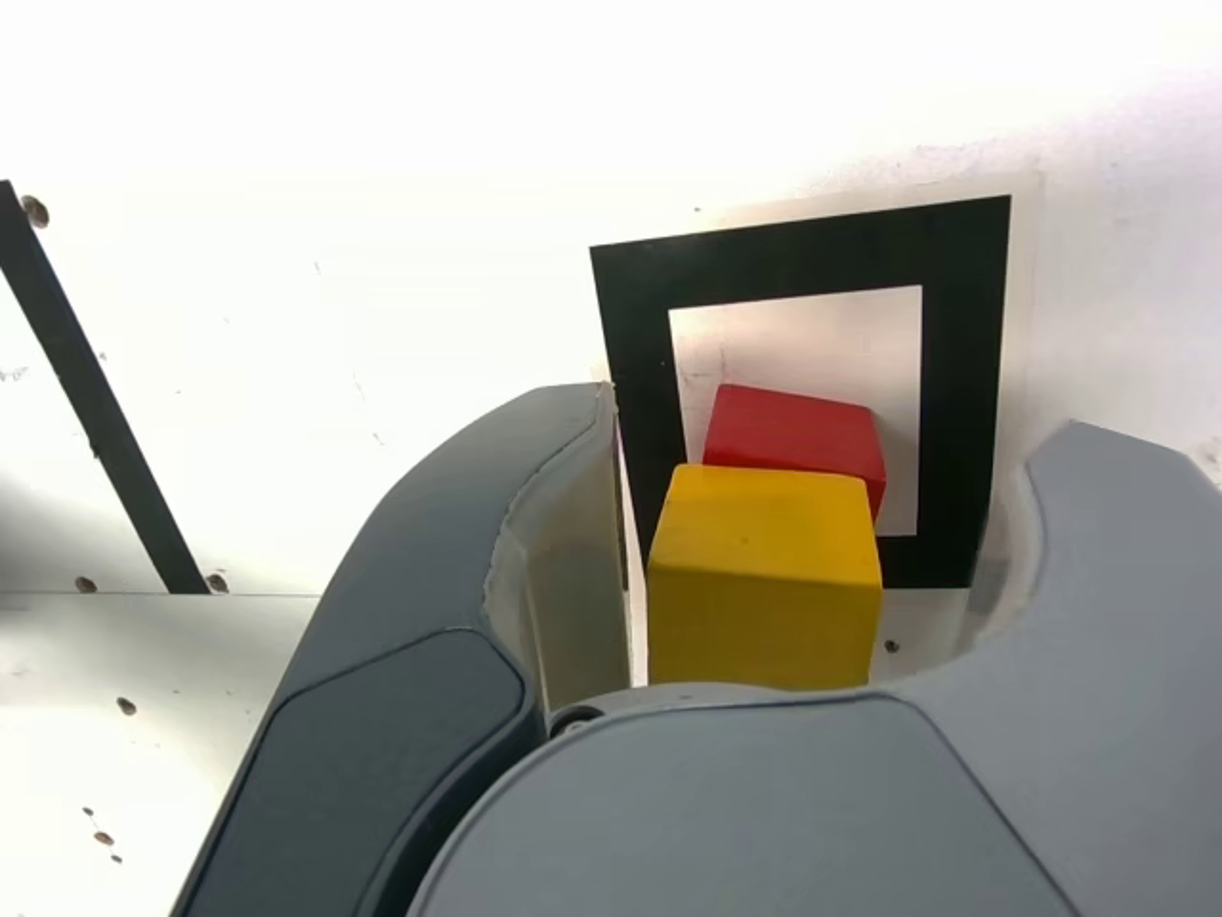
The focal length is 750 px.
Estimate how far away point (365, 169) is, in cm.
19.3
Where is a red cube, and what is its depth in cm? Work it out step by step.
Pixel: (799, 430)
Endpoints: (712, 412), (885, 467)
Apparent span = sqrt((885 - 712)**2 + (467 - 412)**2) = 182 px
Real span ~ 4.2 cm
Distance = focal length * real span / apparent span = 750 * 4.2 / 182 = 17.3 cm
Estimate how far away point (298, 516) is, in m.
0.252
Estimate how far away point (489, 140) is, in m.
0.183
